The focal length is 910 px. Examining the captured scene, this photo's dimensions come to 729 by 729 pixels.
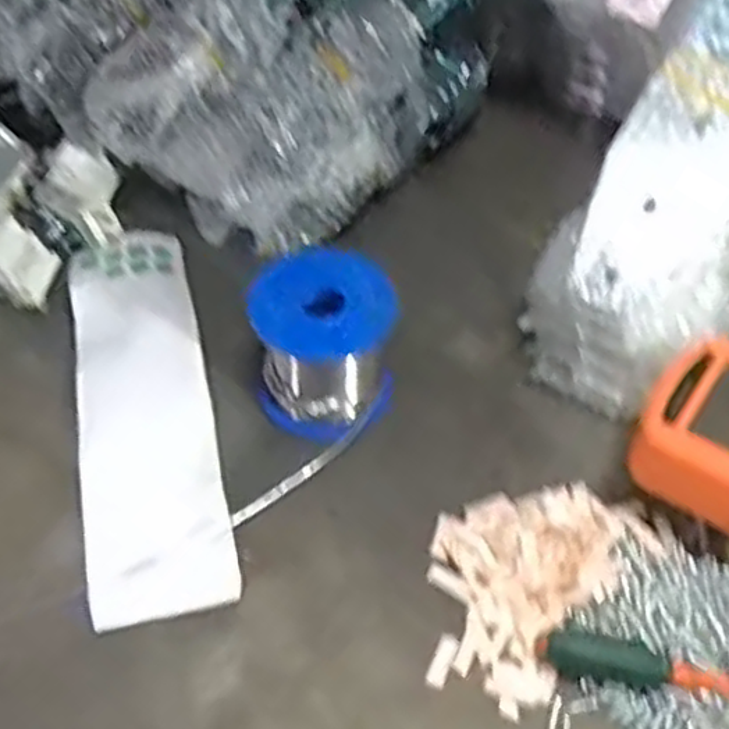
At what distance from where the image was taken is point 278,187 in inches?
18.04

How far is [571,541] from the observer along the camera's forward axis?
0.37m

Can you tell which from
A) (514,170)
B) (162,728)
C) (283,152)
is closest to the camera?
(162,728)

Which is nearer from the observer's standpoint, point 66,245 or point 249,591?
point 249,591

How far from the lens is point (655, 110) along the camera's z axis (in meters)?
0.40

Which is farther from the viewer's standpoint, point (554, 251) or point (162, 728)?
point (554, 251)

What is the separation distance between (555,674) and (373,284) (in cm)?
18.0

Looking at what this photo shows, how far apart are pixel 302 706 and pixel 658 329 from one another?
0.699 feet

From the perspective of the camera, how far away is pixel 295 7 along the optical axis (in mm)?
456

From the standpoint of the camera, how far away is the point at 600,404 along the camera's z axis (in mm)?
431

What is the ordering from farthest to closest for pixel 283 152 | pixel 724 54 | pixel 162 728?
pixel 283 152 > pixel 724 54 > pixel 162 728

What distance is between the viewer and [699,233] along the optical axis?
0.38 m

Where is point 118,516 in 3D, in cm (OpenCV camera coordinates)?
(-10.6, 6.6, 38.8)

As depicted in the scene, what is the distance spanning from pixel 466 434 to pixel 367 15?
22.1 cm

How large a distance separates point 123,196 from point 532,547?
0.32 meters

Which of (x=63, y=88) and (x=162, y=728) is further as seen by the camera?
(x=63, y=88)

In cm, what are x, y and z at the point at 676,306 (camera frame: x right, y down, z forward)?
(13.1, -2.4, 38.1)

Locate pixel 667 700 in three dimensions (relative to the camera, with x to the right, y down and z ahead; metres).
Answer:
(0.116, 0.129, 0.342)

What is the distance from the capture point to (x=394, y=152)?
0.51 metres

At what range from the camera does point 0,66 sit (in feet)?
1.59

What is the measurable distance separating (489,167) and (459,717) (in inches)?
13.35

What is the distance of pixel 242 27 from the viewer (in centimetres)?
44.7

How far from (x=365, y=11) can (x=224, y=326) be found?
17.6cm
